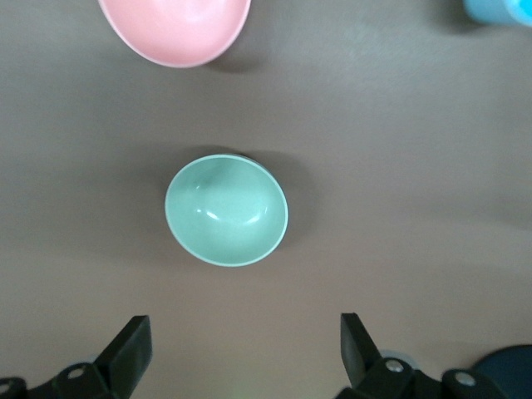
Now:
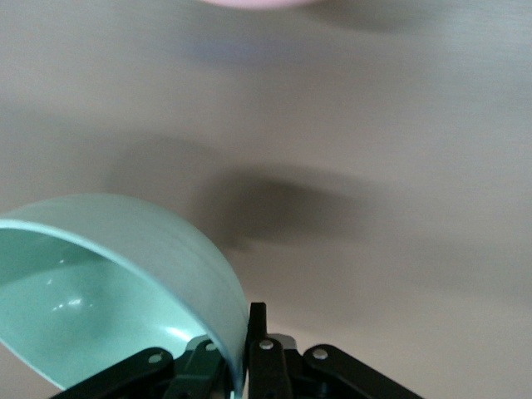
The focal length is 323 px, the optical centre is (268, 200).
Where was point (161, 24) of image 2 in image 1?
[138, 72]
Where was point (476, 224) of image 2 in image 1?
[298, 153]
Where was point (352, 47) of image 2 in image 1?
[228, 78]
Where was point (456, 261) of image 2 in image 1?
[296, 175]
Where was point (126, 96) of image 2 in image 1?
[118, 109]
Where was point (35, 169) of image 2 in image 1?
[52, 161]
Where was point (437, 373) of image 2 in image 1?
[307, 250]
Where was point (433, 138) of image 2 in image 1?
[269, 114]
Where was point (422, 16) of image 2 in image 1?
[252, 64]
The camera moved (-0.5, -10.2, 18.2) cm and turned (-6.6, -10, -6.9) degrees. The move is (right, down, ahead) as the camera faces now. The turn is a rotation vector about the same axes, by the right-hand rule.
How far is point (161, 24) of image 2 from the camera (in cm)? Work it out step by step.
Same point in image 1: (138, 72)
Lens distortion: small
Corrected for the turn = (138, 72) rotated by (6.6, 10, 6.9) degrees = (213, 23)
Shift in x = 213 − 161 = 52 px
Pixels from centre = 213 − 268 = -55 px
Depth = (focal length × move right − pixels from centre × move ahead) / shift = (323 × (-0.5) − (-55) × 18.2) / 52 = (-161.5 − (-1001)) / 52 = 839.5 / 52 = 16.1 cm
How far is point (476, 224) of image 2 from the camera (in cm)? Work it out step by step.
Same point in image 1: (298, 153)
Lens distortion: small
Corrected for the turn = (298, 153) rotated by (6.6, 10, 6.9) degrees = (366, 120)
Shift in x = 366 − 476 = -110 px
Pixels from centre = 366 − 268 = 98 px
Depth = (focal length × move right − pixels from centre × move ahead) / shift = (323 × (-0.5) − 98 × 18.2) / (-110) = (-161.5 − 1783.6) / (-110) = -1945.1 / (-110) = 17.7 cm
